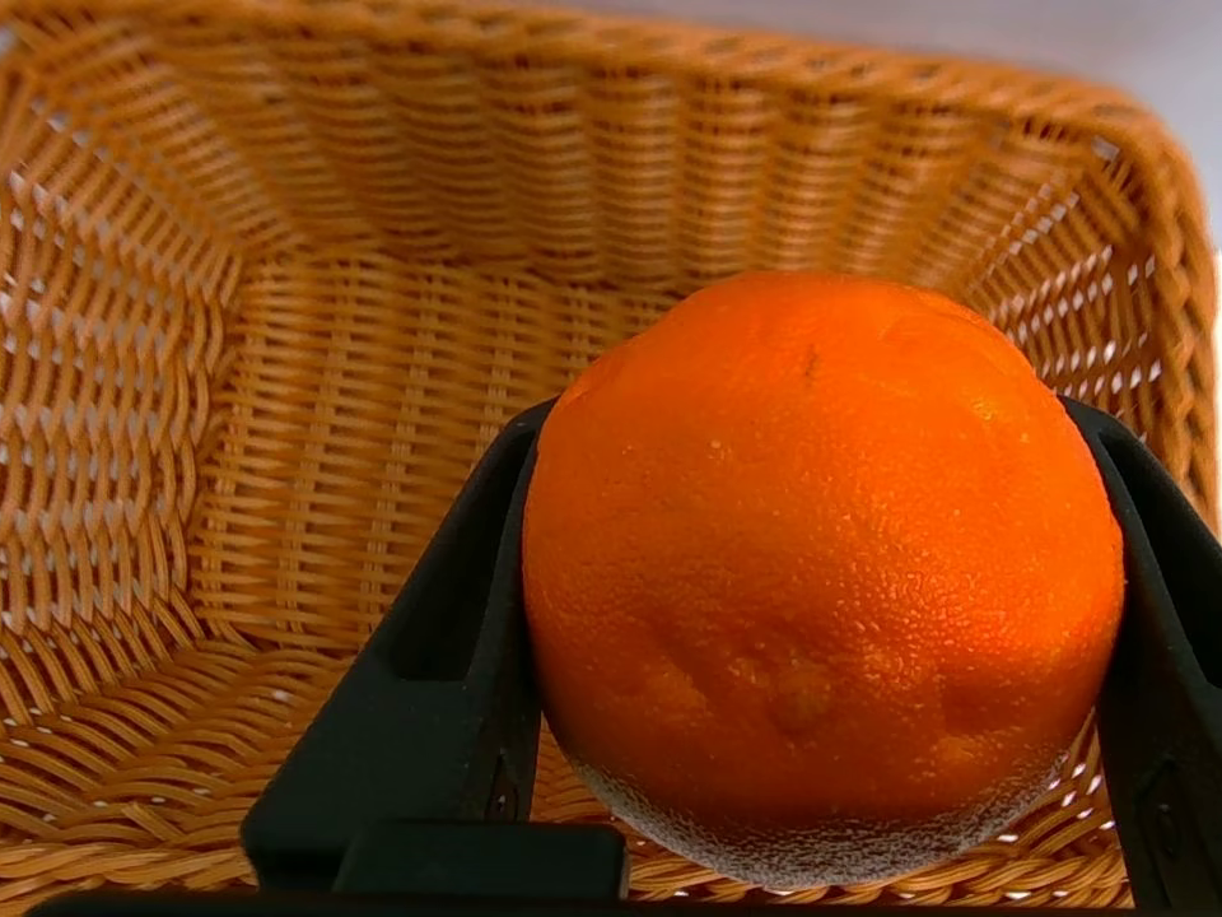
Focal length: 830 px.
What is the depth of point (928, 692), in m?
0.080
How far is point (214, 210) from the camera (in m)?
0.234
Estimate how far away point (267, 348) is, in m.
0.244
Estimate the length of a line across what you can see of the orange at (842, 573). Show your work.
True span: about 6.6 cm
Opposite edges: (526, 603), (1121, 547)
Span in pixels = sqrt((1121 - 526)^2 + (603 - 547)^2) = 598 px
